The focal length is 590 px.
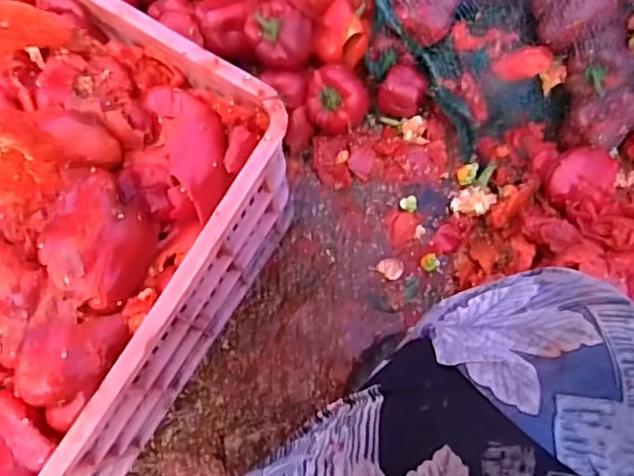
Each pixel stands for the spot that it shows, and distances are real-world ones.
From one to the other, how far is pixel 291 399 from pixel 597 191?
0.477 metres

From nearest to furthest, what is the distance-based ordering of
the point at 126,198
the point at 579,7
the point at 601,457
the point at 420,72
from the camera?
the point at 601,457
the point at 126,198
the point at 579,7
the point at 420,72

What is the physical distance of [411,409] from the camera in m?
0.335

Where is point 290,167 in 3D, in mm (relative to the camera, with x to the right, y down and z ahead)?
(-37, -99, 833)

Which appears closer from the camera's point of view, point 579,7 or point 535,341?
point 535,341

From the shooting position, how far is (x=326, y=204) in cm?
82.2

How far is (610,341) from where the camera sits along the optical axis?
0.298m

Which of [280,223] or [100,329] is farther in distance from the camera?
[280,223]

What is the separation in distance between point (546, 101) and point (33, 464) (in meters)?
0.755

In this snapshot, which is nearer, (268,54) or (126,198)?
(126,198)

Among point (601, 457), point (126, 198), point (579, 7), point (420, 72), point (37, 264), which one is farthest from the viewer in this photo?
point (420, 72)

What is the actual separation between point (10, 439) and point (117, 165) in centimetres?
24.9

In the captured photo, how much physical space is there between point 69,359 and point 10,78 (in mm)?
272

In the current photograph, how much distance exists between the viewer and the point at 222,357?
767 millimetres

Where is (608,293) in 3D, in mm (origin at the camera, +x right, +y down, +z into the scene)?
(157, 30, 319)

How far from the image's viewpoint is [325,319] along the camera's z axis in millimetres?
783

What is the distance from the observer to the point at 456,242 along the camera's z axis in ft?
2.621

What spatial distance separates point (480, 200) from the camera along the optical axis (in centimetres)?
78.3

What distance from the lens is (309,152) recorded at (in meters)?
0.836

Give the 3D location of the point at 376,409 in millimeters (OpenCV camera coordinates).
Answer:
(36, 103, 356)

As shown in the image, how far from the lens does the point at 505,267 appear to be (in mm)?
771

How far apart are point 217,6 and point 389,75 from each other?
10.23 inches

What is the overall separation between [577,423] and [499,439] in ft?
0.127
